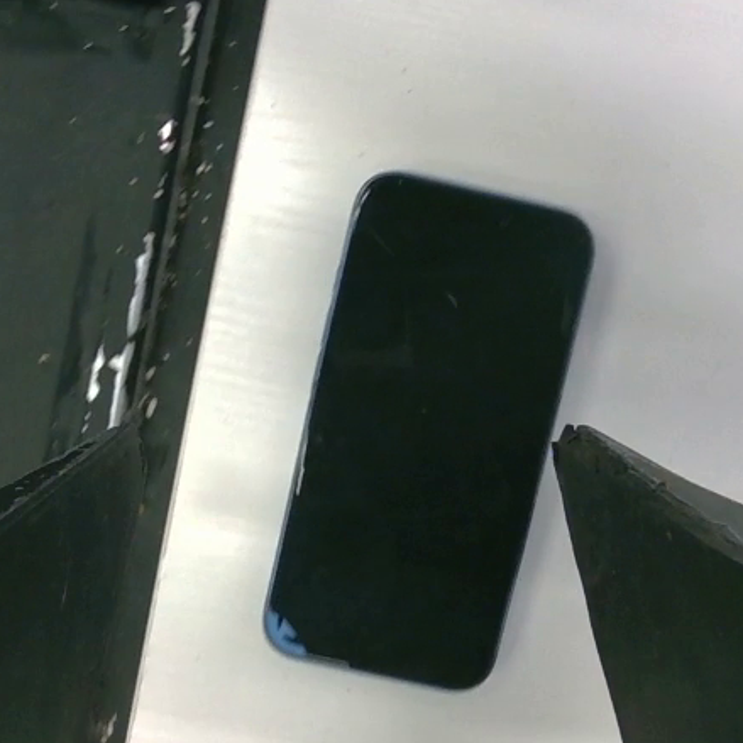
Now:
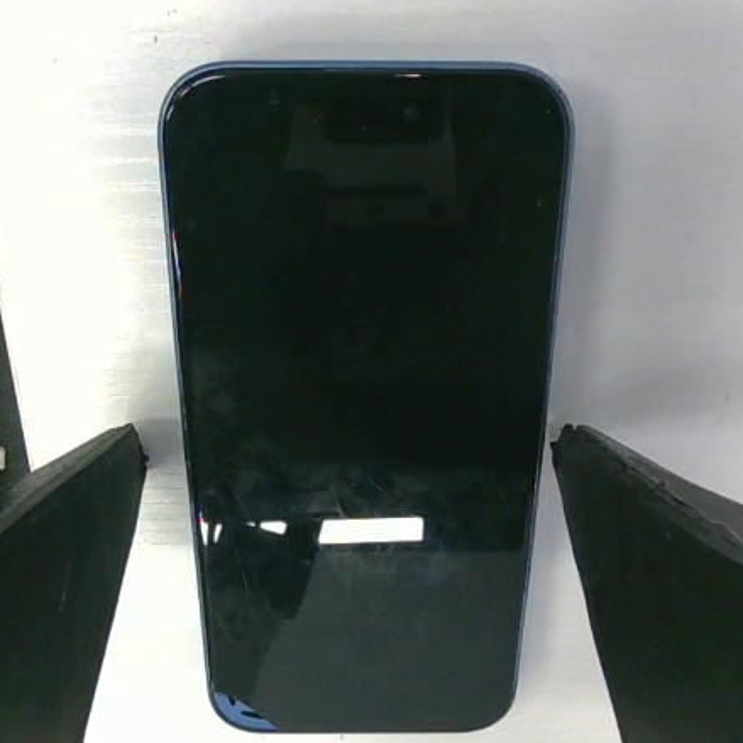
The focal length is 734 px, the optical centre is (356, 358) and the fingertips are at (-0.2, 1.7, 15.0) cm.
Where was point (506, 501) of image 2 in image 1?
[511, 491]
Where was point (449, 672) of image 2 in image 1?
[450, 632]
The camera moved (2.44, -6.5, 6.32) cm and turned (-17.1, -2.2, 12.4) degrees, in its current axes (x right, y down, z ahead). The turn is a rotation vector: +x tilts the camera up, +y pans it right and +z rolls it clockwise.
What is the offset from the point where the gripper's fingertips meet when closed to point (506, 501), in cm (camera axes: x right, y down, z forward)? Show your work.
In image 1: (511, 491)
Lens distortion: small
With the camera's turn undone = (511, 491) rotated by (17.1, 2.2, -12.4) degrees = (542, 232)
Parallax in y = 232 - 501 = -269 px
Pixels from centre = 232 - 358 = -126 px
Depth = (focal length · move down - pixels from centre · move ahead) / parallax = (734 · (-6.5) - (-126) · 6.32) / (-269) = (-4771 - (-796.32)) / (-269) = -3974.68 / (-269) = 14.8 cm
Right of the camera = (x - centre x) · depth / focal length = (506 - 356) · 14.8 / 734 = 3.0 cm
Down from the camera = (y - centre y) · depth / focal length = (501 - 358) · 14.8 / 734 = 2.9 cm
From the fingertips = (right, down, depth) - fingertips = (3.0, 2.9, 14.8) - (-0.2, 1.7, 15.0) = (3.2, 1.2, -0.2) cm
If I closed now, would that point be between the fingertips? maybe
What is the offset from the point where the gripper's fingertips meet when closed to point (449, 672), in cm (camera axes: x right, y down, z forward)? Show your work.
In image 1: (450, 632)
Lens distortion: small
With the camera's turn undone = (450, 632) rotated by (17.1, 2.2, -12.4) degrees = (503, 376)
Parallax in y = 376 - 672 = -296 px
Pixels from centre = 376 - 358 = 18 px
Depth = (focal length · move down - pixels from centre · move ahead) / parallax = (734 · (-6.5) - 18 · 6.32) / (-296) = (-4771 - 113.76) / (-296) = -4884.76 / (-296) = 16.5 cm
Right of the camera = (x - centre x) · depth / focal length = (449 - 356) · 16.5 / 734 = 2.1 cm
Down from the camera = (y - centre y) · depth / focal length = (672 - 358) · 16.5 / 734 = 7.1 cm
From the fingertips = (right, down, depth) - fingertips = (2.1, 7.1, 16.5) - (-0.2, 1.7, 15.0) = (2.3, 5.4, 1.5) cm
If I closed now, would that point be between the fingertips? no
